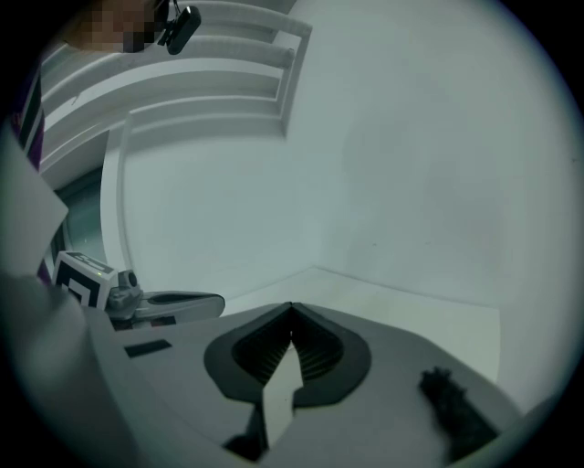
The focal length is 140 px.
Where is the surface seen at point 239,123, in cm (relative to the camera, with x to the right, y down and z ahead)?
(-30.7, -62.4, 63.6)

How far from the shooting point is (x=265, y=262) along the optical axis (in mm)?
679

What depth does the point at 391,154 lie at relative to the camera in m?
0.311

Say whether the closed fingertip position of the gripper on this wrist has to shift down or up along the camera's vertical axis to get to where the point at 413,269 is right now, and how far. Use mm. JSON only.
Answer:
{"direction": "down", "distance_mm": 53}

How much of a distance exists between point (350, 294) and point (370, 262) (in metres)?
0.136

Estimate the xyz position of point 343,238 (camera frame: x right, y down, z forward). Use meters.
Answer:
(0.208, 0.020, 0.554)

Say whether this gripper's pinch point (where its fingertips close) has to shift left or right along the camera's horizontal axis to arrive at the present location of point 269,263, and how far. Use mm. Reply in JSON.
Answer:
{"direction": "left", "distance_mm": 115}

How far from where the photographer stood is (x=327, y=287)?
0.530 metres

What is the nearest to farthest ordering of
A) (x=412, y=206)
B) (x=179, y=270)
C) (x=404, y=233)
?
(x=412, y=206), (x=404, y=233), (x=179, y=270)

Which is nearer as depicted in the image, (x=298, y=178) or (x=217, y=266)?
(x=217, y=266)

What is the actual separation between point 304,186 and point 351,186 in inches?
11.53

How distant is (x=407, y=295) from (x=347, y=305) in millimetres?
196

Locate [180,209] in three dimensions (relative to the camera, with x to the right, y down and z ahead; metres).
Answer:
(-0.506, -0.105, 0.512)

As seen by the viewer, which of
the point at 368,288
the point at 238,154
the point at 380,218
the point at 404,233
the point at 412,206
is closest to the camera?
the point at 412,206

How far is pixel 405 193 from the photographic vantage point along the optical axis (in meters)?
0.309

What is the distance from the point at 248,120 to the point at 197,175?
1.472ft

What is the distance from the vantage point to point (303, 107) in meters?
0.545

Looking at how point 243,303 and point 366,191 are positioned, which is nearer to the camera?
point 366,191

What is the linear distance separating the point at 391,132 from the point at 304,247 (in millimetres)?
650

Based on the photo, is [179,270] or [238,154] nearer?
[179,270]

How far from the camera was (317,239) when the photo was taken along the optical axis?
0.711m

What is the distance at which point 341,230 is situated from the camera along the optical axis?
0.555 metres

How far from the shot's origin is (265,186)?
2.285 ft

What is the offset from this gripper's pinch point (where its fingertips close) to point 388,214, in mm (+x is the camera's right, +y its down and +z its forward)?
(295, -111, 263)

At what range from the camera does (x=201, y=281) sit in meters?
0.540

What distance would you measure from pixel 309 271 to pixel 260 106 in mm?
1071

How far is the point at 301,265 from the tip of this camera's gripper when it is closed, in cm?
68.1
